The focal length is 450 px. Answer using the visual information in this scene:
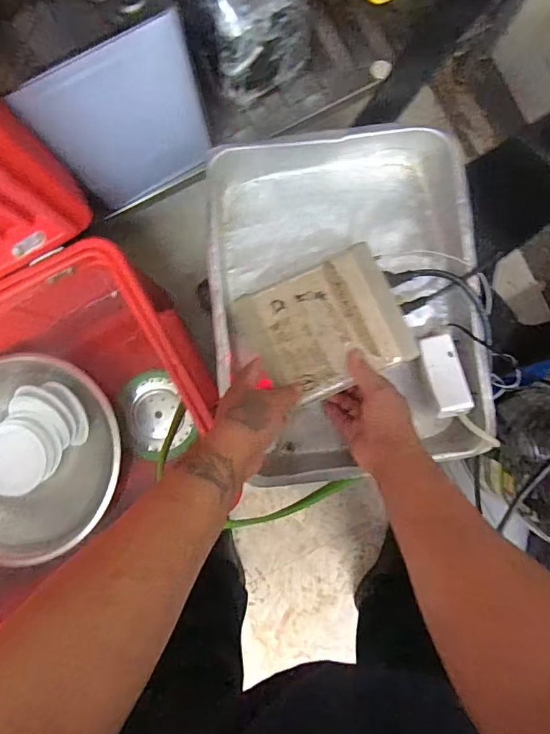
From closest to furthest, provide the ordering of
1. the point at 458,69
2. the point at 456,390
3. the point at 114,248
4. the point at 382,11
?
the point at 456,390 → the point at 114,248 → the point at 382,11 → the point at 458,69

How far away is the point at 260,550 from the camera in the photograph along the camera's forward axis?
3.425ft

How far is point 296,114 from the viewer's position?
34.60 inches

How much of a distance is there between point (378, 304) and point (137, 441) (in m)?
0.60

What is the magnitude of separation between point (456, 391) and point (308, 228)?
28.1 cm

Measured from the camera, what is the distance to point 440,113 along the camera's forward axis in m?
1.01

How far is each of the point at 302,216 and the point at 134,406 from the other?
0.53 m

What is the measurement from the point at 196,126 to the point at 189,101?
0.05 m

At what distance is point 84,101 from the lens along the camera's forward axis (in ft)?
2.09

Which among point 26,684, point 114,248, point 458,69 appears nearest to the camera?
point 26,684

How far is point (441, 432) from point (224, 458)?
0.33 meters

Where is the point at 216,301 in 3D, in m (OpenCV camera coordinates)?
(-0.071, -0.079, 0.544)

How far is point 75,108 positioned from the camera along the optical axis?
640 mm

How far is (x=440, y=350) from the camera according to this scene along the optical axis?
54.8 centimetres

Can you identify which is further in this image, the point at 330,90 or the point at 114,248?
the point at 330,90

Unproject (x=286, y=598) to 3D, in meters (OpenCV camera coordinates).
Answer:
(0.025, 0.516, 1.036)

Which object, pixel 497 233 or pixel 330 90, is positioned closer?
pixel 497 233

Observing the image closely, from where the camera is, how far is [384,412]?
1.519 feet

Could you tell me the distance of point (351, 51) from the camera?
33.86 inches

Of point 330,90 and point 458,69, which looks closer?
point 330,90

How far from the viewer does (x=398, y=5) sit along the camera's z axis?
0.82m

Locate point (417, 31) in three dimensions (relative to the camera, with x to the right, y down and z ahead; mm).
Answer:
(272, -640, 841)

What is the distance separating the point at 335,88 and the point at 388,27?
139 millimetres
